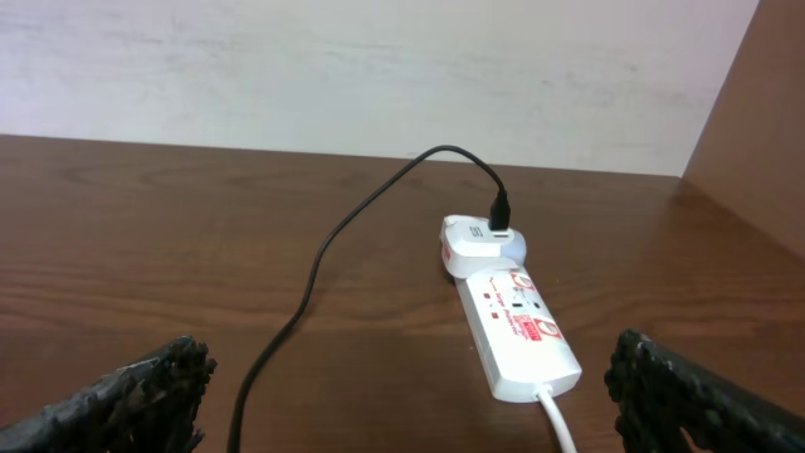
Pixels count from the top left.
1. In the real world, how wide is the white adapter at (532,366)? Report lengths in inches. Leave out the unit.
2.4
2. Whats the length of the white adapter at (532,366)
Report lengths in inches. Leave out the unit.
5.9
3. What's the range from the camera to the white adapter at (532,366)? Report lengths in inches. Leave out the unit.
10.8
